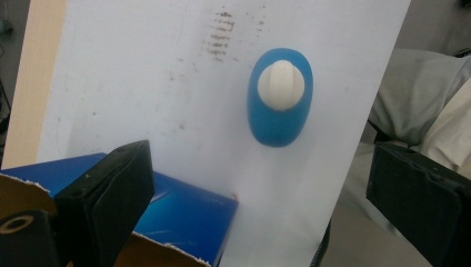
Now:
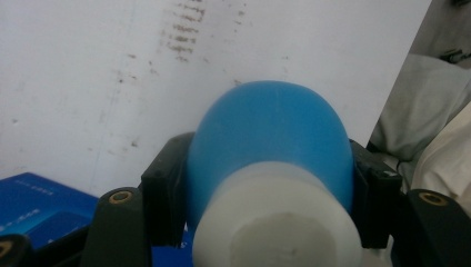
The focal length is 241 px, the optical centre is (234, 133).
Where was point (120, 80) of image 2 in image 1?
[171, 78]
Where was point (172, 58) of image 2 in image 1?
[210, 59]
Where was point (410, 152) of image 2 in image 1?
[417, 136]
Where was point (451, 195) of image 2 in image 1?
[453, 166]
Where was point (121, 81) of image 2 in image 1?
[172, 79]
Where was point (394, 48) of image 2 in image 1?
[383, 40]
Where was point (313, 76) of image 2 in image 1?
[319, 66]
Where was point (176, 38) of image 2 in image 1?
[213, 44]
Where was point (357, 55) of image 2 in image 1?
[353, 47]
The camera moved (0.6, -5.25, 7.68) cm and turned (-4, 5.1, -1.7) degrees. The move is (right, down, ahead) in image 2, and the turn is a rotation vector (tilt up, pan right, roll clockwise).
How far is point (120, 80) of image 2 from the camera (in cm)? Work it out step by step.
Match in image 1: (171, 78)
Lens distortion: small
Corrected for the turn = (171, 78) rotated by (4, -5.1, 1.7) degrees = (148, 56)
Disparity in x = 148 − 120 = 28 px
Pixels from centre = 148 − 234 = -86 px
Depth = (focal length × move right − pixels from centre × move ahead) / disparity = (241 × 0.6 − (-86) × 7.68) / 28 = (144.6 − (-660.48)) / 28 = 805.08 / 28 = 28.8 cm
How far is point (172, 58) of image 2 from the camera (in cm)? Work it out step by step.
Match in image 1: (210, 59)
Lens distortion: small
Corrected for the turn = (210, 59) rotated by (4, -5.1, 1.7) degrees = (190, 38)
Disparity in y = 38 − 58 = -20 px
Pixels from centre = 38 − 133 = -95 px
Depth = (focal length × move down − pixels from centre × move ahead) / disparity = (241 × (-5.25) − (-95) × 7.68) / (-20) = (-1265.25 − (-729.6)) / (-20) = -535.65 / (-20) = 26.8 cm
